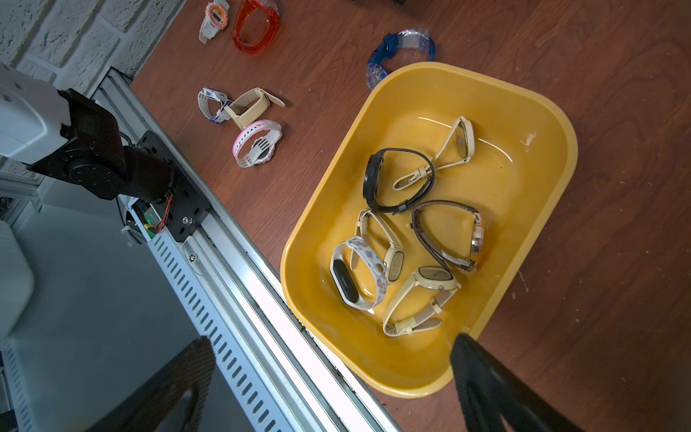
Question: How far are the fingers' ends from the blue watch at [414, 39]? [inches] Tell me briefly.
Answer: 12.4 in away.

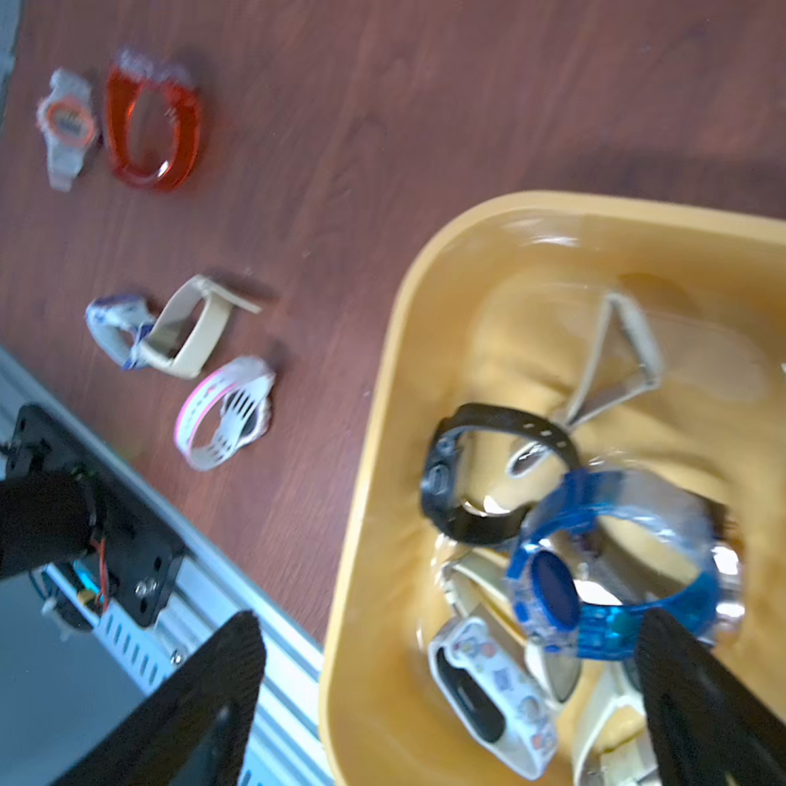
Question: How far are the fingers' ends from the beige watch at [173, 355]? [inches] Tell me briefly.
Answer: 10.8 in away.

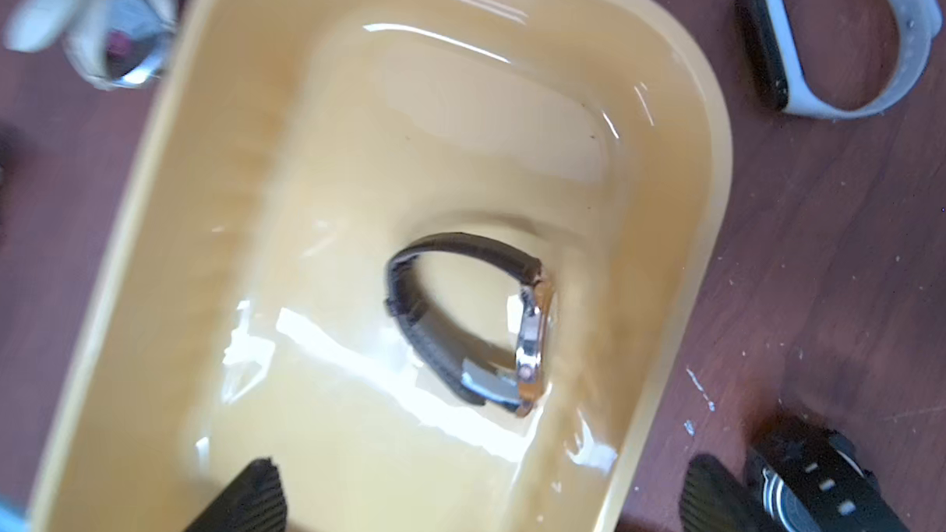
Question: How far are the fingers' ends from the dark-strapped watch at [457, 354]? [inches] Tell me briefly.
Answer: 4.1 in away.

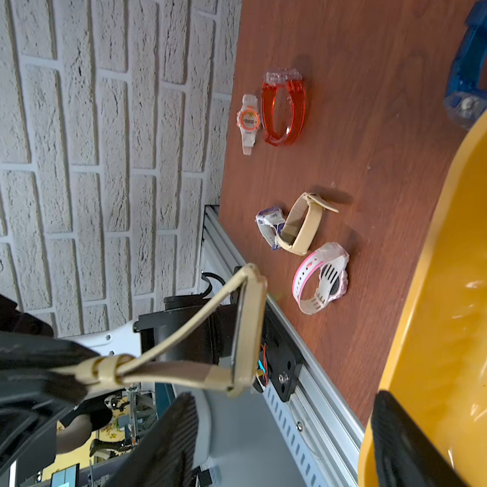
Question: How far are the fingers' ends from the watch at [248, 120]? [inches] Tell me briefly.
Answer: 14.2 in away.

